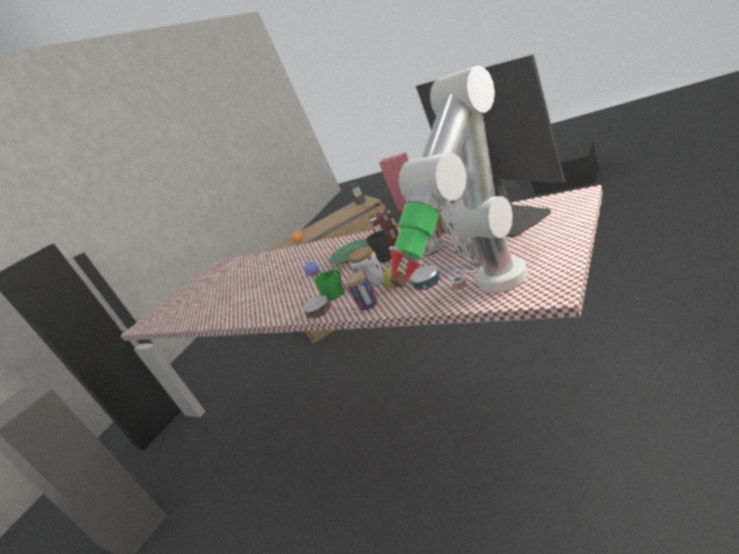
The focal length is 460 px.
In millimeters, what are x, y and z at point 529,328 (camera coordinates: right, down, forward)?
(837, 269, 2412)

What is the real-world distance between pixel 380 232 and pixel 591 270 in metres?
1.599

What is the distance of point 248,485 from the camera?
2.276 m

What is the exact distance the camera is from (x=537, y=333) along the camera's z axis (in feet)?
7.719

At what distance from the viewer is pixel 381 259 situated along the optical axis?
1597mm

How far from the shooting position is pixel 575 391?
6.378 feet

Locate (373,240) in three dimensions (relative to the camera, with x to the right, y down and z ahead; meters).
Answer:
(0.016, -0.125, 1.558)

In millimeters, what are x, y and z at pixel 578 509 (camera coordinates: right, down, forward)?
(691, 767, 1530)

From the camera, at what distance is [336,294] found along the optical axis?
1.505m

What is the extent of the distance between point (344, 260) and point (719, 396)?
1452 millimetres

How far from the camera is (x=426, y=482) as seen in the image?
73.43 inches

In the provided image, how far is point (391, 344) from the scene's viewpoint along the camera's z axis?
110.61 inches

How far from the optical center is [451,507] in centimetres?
172.6

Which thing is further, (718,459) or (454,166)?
(718,459)

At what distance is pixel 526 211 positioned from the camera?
4.826 feet

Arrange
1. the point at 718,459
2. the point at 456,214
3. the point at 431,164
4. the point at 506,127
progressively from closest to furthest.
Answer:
1. the point at 431,164
2. the point at 456,214
3. the point at 506,127
4. the point at 718,459

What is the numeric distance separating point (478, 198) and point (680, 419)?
1.241 m

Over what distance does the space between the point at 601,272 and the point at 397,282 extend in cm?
205.4

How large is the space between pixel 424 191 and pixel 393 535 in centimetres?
137.5

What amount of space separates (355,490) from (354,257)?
1103 millimetres

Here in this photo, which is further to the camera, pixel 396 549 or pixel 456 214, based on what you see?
pixel 396 549

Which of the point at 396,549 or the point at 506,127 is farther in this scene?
the point at 396,549

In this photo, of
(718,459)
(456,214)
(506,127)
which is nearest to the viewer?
(456,214)
